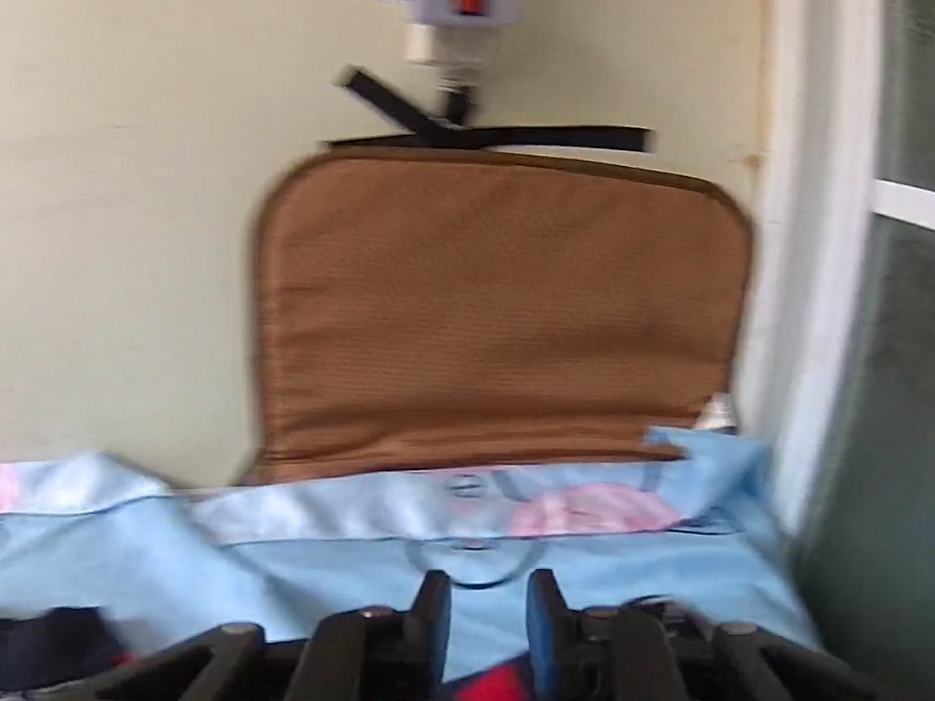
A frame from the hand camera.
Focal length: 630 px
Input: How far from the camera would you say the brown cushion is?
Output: The z-distance from the camera to the brown cushion is 42.6 cm.
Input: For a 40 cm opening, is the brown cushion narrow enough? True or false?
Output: true
